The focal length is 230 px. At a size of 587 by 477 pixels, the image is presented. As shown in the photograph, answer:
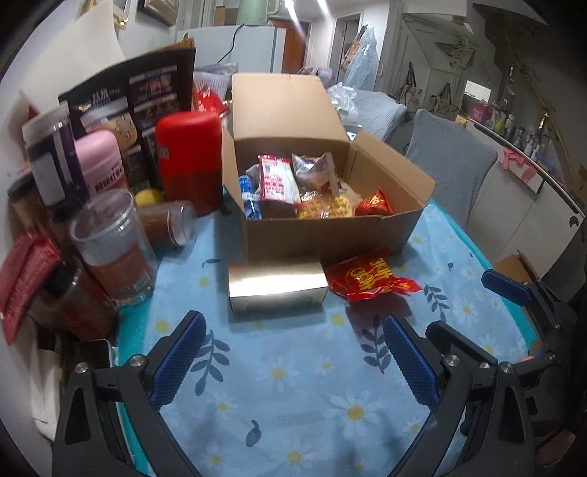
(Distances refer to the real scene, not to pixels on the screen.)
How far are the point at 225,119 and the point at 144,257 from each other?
15.35 inches

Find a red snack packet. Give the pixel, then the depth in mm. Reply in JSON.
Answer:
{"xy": [367, 279], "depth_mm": 243}

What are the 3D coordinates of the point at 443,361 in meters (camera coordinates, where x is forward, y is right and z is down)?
(0.064, 0.057, 0.043)

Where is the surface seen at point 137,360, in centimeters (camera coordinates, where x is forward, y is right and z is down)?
(6.4, -6.0, 4.3)

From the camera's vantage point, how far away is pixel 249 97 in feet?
1.291

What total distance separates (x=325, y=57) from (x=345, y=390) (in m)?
3.570

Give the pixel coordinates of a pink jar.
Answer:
(101,161)

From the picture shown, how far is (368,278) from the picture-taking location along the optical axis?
244 mm

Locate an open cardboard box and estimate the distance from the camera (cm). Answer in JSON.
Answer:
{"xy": [316, 235], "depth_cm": 23.2}

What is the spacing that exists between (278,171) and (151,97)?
262mm

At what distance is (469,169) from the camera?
744mm

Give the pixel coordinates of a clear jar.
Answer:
(114, 246)

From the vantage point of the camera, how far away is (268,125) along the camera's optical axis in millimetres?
379

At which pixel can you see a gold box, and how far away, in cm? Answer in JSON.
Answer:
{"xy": [277, 286], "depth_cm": 21.9}

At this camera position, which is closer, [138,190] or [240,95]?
[138,190]

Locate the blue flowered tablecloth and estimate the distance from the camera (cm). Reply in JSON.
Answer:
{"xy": [294, 385], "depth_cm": 18.2}

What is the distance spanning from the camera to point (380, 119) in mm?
676

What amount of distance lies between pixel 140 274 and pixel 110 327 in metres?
0.079

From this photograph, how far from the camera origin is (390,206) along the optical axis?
0.336 meters

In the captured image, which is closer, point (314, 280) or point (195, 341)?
point (195, 341)

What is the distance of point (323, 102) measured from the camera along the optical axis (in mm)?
437

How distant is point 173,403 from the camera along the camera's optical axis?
0.149 meters

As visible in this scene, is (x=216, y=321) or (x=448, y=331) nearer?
(x=448, y=331)
